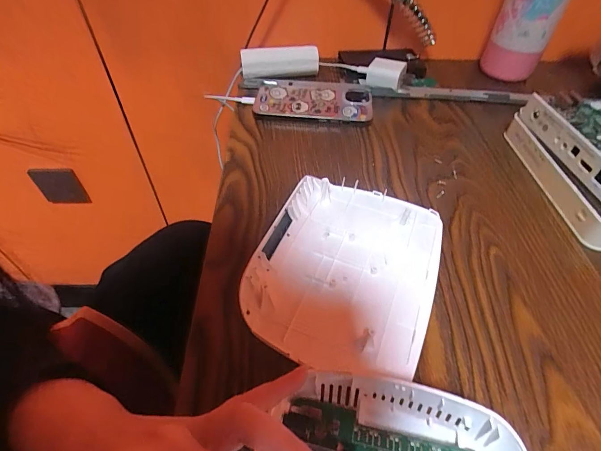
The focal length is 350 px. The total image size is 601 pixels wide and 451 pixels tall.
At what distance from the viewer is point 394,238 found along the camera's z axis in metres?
0.29

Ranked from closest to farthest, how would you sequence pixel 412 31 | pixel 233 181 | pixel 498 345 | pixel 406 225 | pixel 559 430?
pixel 559 430 → pixel 498 345 → pixel 406 225 → pixel 233 181 → pixel 412 31

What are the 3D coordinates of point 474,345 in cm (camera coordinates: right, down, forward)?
(12.0, 8.3, 23.8)

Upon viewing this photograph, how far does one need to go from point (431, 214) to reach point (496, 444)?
0.581 feet

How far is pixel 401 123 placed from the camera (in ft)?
1.30

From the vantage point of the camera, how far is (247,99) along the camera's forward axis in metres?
0.42

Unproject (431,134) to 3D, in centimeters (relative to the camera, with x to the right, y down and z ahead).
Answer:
(14.4, -10.0, 38.2)

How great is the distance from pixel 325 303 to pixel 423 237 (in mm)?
105

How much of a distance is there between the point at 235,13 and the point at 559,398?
17.28 inches

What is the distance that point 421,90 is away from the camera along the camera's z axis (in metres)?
0.43

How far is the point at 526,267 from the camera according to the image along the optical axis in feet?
0.91

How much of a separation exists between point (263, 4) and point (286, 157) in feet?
0.53

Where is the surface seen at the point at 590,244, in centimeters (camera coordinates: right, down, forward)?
(24.1, 1.6, 28.8)

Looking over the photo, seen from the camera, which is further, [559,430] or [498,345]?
[498,345]

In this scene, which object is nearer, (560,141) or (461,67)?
(560,141)

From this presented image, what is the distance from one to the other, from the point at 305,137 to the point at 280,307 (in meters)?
0.21

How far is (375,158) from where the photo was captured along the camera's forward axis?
1.185ft

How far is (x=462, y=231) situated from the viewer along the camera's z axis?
0.30 meters

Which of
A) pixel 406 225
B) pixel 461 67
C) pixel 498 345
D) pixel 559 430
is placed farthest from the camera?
pixel 461 67

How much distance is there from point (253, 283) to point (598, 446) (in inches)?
8.91

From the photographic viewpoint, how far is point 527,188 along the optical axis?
1.101 feet

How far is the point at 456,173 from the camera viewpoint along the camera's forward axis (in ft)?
1.13

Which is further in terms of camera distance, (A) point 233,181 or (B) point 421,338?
(A) point 233,181
